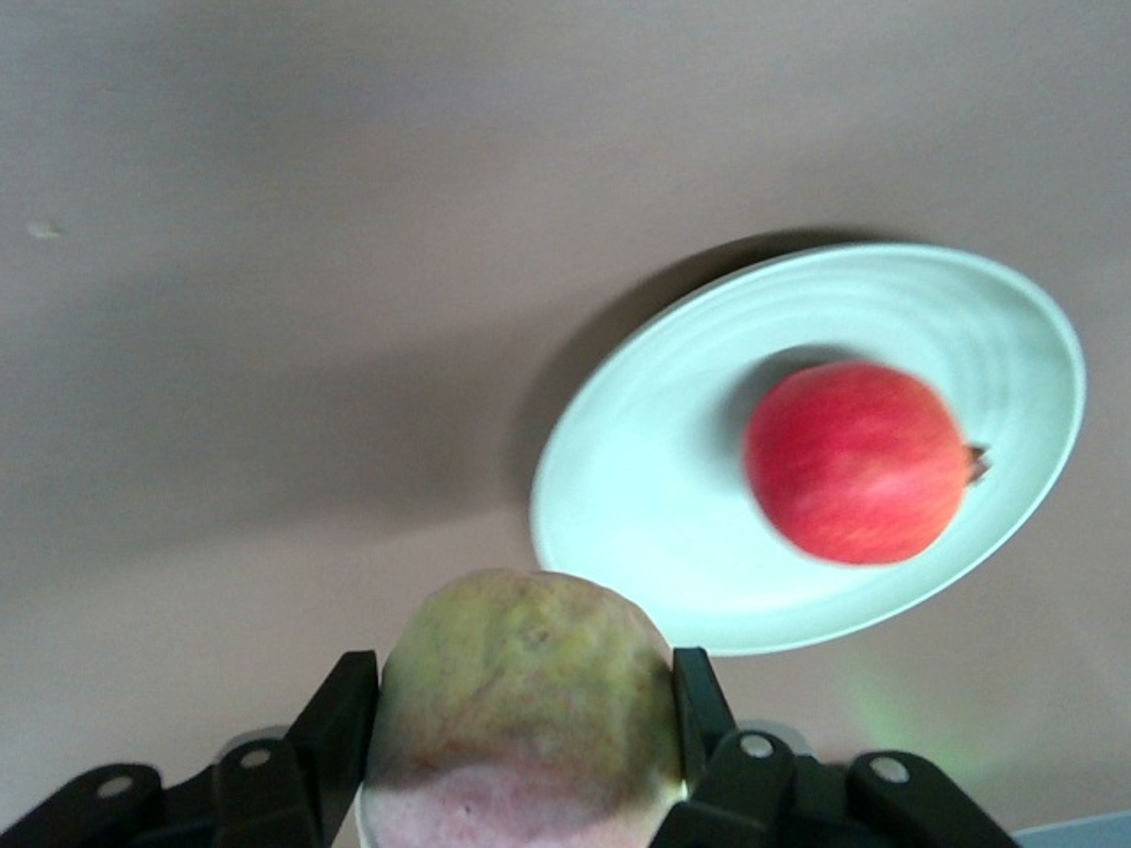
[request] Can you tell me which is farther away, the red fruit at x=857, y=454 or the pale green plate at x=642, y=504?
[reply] The pale green plate
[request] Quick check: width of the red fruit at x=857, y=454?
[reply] 7.0 cm
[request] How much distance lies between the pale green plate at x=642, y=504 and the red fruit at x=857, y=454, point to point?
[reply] 10.5 cm
